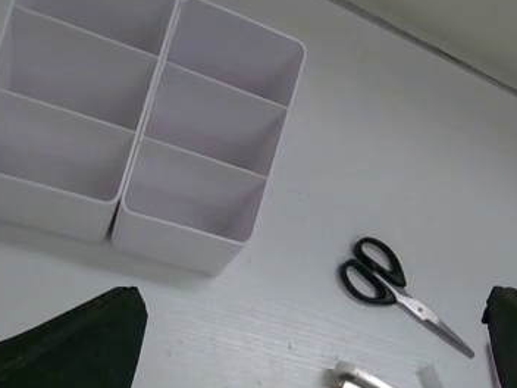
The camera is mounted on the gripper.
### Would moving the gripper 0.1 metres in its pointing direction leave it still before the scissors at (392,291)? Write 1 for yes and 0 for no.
1

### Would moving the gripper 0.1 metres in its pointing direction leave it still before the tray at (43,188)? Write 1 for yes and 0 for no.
1

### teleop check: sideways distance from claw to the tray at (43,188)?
Something like 0.183 metres left.

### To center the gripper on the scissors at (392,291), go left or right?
Right, that's it.

